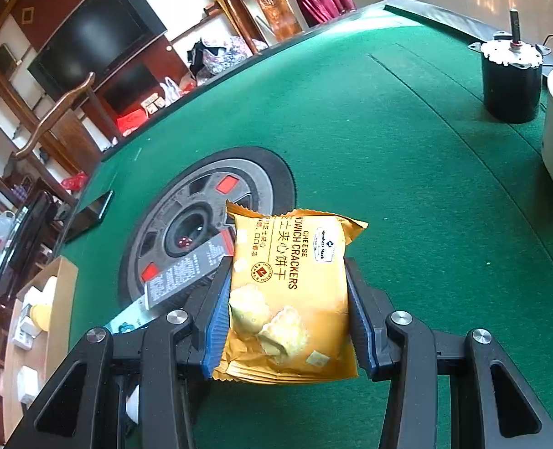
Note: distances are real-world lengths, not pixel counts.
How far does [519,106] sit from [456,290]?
0.16 meters

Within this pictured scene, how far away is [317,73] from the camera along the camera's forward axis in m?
0.35

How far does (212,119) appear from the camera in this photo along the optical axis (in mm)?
416

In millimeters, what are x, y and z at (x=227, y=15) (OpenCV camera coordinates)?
(-371, -1474, 1576)

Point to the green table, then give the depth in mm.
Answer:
[428,196], 170 mm

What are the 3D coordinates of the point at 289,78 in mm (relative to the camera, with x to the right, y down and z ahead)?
(18, -216, 377)

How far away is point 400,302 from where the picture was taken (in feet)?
0.47

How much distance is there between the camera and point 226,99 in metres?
0.44

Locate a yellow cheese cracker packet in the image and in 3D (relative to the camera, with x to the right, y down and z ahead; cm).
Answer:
(289, 296), at (0.5, 2.7, 10.1)

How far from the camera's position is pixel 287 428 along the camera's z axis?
0.424 feet

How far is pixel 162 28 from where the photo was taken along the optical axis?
152.4cm

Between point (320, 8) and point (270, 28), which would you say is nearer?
point (320, 8)

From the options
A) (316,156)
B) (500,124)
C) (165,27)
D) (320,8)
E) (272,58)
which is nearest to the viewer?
(500,124)

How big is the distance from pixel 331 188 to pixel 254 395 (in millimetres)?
161

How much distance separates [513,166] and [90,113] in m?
2.84

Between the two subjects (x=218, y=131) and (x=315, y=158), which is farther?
(x=218, y=131)

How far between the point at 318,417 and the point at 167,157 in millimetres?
404

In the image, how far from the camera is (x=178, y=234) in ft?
0.91

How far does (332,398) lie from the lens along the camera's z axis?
0.427 ft
